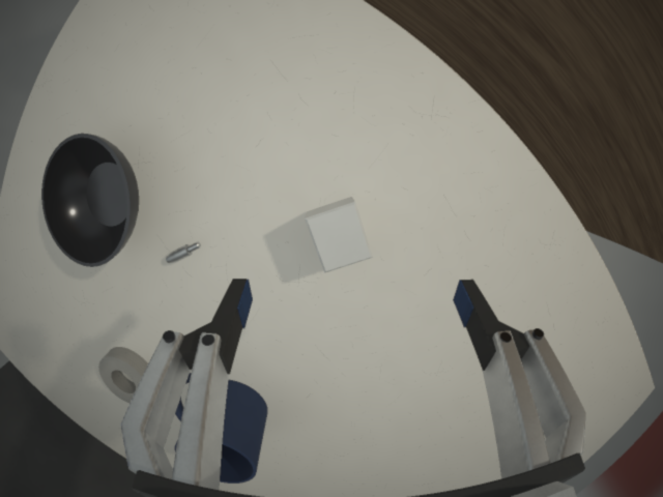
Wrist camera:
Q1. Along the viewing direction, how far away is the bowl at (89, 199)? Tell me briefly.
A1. The depth is 20.9 centimeters.

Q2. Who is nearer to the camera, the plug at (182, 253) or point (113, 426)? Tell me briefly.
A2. Should be the plug at (182, 253).

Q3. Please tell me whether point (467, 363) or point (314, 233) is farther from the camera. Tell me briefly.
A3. point (467, 363)

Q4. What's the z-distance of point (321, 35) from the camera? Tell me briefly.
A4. 18.5 centimeters from the camera.

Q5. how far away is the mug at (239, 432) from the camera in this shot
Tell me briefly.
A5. 21.6 centimeters from the camera.

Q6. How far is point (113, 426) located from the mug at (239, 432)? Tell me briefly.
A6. Straight line: 25.7 centimeters.

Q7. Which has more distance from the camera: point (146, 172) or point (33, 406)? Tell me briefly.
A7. That would be point (33, 406).

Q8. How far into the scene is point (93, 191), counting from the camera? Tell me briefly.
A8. It's roughly 20.8 centimeters from the lens.

